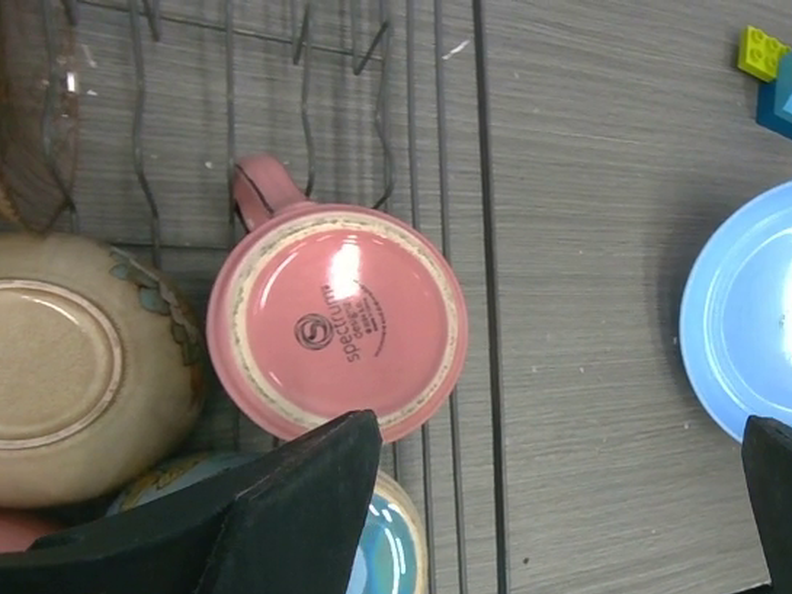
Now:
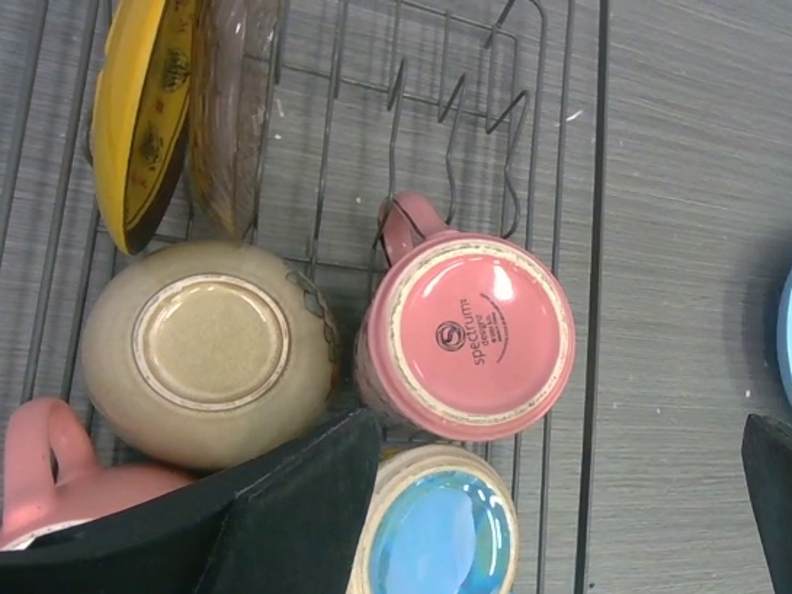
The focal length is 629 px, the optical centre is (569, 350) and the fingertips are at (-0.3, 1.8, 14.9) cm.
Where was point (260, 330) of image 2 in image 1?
[82, 341]
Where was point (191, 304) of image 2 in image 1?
out of view
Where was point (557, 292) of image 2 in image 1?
[439, 266]
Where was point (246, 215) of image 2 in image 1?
[44, 199]
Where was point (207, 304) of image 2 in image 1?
[0, 317]
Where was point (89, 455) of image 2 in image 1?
out of view
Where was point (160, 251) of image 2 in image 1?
out of view
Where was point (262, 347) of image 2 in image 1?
[87, 362]
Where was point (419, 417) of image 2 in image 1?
[286, 434]
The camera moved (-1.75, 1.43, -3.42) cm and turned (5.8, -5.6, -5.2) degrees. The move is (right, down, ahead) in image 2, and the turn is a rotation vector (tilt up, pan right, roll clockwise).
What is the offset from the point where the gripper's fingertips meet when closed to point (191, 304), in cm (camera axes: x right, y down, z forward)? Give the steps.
Match in image 1: out of view, so can't triangulate
Depth by eye ≈ 25.9 cm
Right of the camera = (x − centre x) × depth / focal length = (191 − 569) × 25.9 / 629 = -15.6 cm
Down from the camera = (y − centre y) × depth / focal length = (304 − 350) × 25.9 / 629 = -1.9 cm
From the fingertips = (right, down, depth) − fingertips = (-15.6, -1.9, 25.9) − (-0.3, 1.8, 14.9) = (-15.3, -3.7, 11.0) cm
Would the fingertips close on that exact spot? no
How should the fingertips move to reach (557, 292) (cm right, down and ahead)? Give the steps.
Match in image 1: (439, 266)
Lens distortion: small
With the camera's turn undone = (439, 266) rotated by (-5.8, 5.6, 5.2) degrees = (508, 322)
Disparity in x = 508 − 557 = -49 px
Pixels from centre = 508 − 569 = -61 px
Depth = (focal length × move right − pixels from centre × move ahead) / disparity = (629 × (-1.75) − (-61) × (-3.42)) / (-49) = (-1100.75 − 208.62) / (-49) = -1309.37 / (-49) = 26.7 cm
Right of the camera = (x − centre x) × depth / focal length = (557 − 569) × 26.7 / 629 = -0.5 cm
Down from the camera = (y − centre y) × depth / focal length = (292 − 350) × 26.7 / 629 = -2.5 cm
From the fingertips = (right, down, depth) − fingertips = (-0.5, -2.5, 26.7) − (-0.3, 1.8, 14.9) = (-0.2, -4.3, 11.8) cm
Would the fingertips close on that exact spot? no
